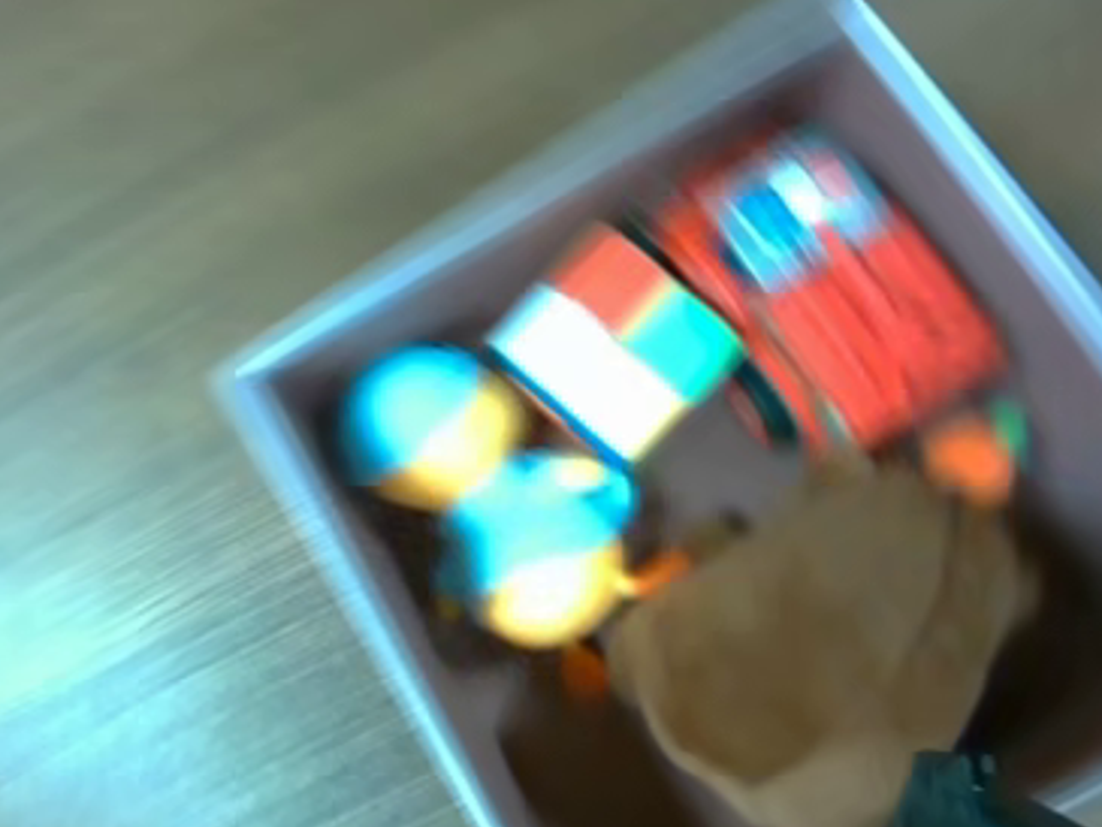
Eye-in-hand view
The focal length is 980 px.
If you swept your gaze across the photo from one side edge to the other, which edge, left or right, should you start from to reach the brown plush toy as early as possible?
Answer: right
To move the brown plush toy off the picture by the shortest route, should it be slid right or left?
Answer: right
